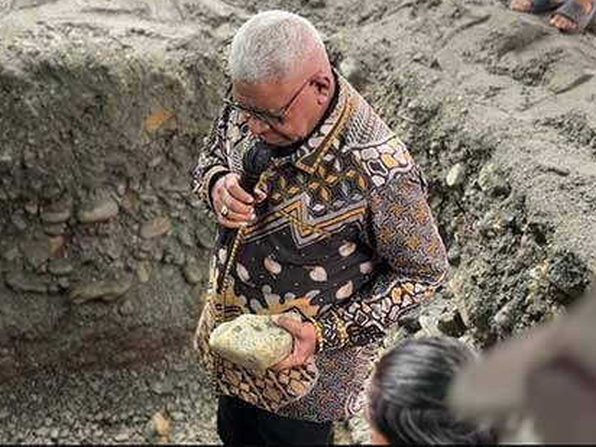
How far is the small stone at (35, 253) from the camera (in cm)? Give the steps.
Opposite edges: (24, 253), (51, 253)
Actual span ≈ 11.9 cm
Span in pixels = 51 - 24 = 27 px
Focal length ≈ 850 px
Distance = focal length * actual span / span in pixels = 850 * 11.9 / 27 = 374.6 cm
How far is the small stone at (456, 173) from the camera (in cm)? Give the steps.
Opposite edges: (455, 163), (455, 186)
Actual span ≈ 7.7 cm
Span in pixels = 186 - 163 = 23 px
Distance = focal length * actual span / span in pixels = 850 * 7.7 / 23 = 284.6 cm
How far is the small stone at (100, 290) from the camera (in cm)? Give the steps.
Opposite edges: (69, 294), (130, 288)
Actual span ≈ 26.8 cm
Span in pixels = sqrt((130 - 69)^2 + (294 - 288)^2) = 61 px
Distance = focal length * actual span / span in pixels = 850 * 26.8 / 61 = 373.4 cm
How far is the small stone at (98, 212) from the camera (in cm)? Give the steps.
Opposite edges: (77, 217), (118, 207)
Actual span ≈ 17.7 cm
Span in pixels = sqrt((118 - 77)^2 + (217 - 207)^2) = 42 px
Distance = focal length * actual span / span in pixels = 850 * 17.7 / 42 = 358.2 cm
